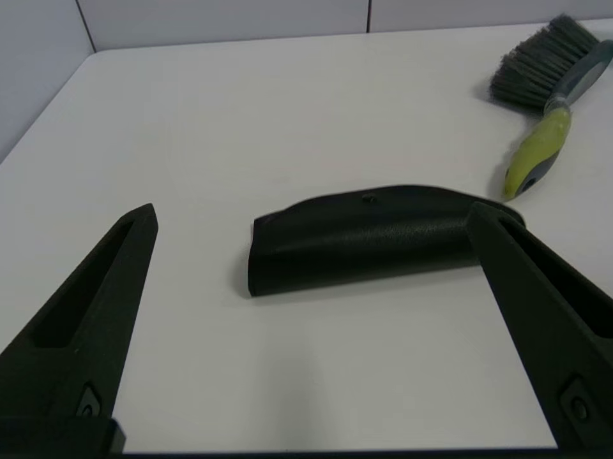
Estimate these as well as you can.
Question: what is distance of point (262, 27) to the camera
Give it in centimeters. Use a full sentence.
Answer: Relative to the camera, point (262, 27) sits at a depth of 59.0 cm.

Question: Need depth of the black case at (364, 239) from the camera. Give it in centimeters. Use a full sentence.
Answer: Along the camera's viewing axis, the black case at (364, 239) is 25.0 cm out.

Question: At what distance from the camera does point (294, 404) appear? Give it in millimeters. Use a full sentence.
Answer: The camera sees point (294, 404) at a depth of 210 mm.

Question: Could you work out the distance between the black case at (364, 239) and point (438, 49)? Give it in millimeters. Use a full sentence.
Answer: Point (438, 49) lies at a distance from the black case at (364, 239) of about 414 mm.

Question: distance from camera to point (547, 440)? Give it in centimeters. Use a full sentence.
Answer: The distance from the camera to point (547, 440) is 19.5 cm.

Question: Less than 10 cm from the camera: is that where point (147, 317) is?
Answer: No.

